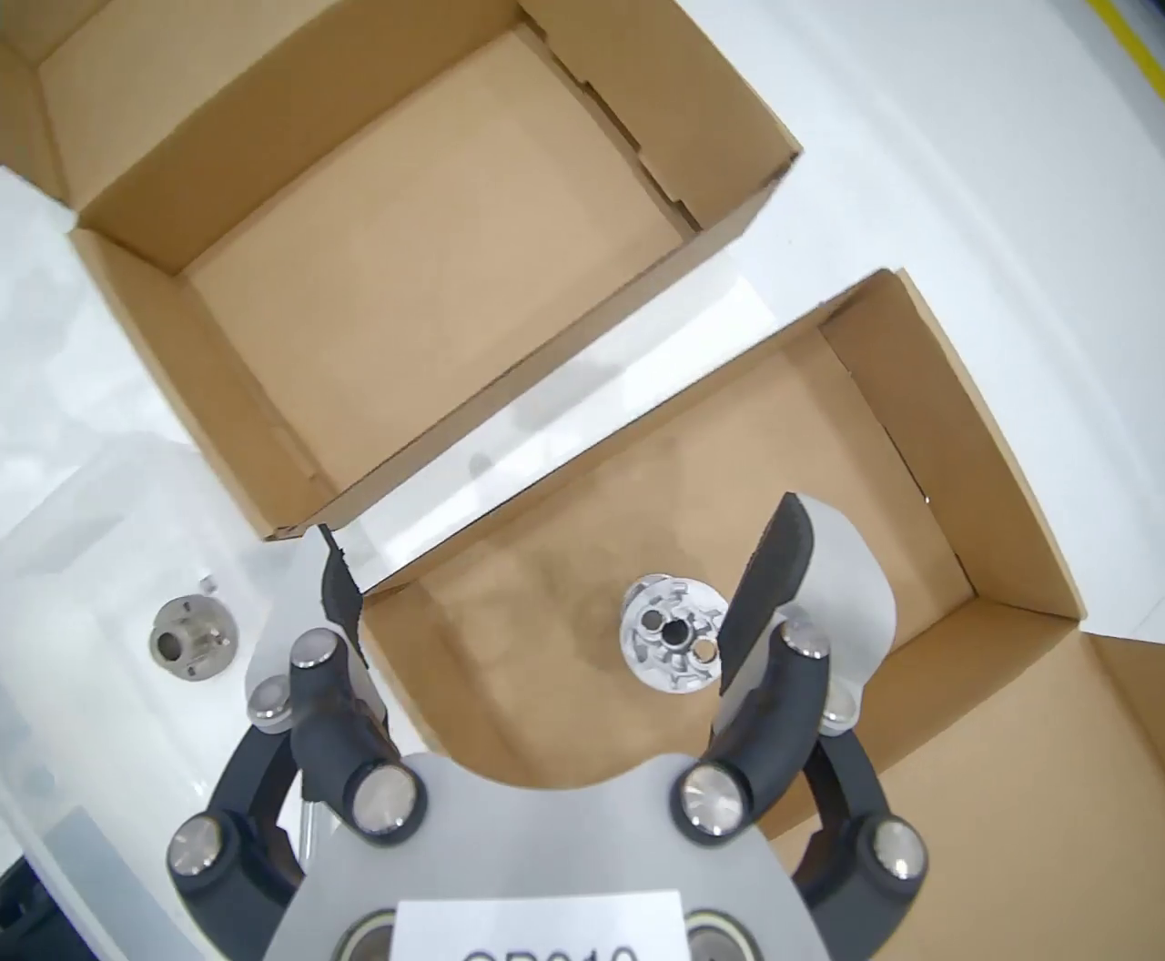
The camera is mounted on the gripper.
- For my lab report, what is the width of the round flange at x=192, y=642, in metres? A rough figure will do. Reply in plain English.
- From the image, the width of the round flange at x=192, y=642 is estimated at 0.05 m.
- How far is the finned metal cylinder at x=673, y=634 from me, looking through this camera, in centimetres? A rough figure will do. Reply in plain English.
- The camera is separated from the finned metal cylinder at x=673, y=634 by 23 cm.
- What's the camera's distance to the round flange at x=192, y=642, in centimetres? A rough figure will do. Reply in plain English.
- Measured from the camera, the round flange at x=192, y=642 is 26 cm away.
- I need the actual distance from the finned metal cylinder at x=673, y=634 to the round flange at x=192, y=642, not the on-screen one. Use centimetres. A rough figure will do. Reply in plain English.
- distance from the finned metal cylinder at x=673, y=634 to the round flange at x=192, y=642 is roughly 29 cm
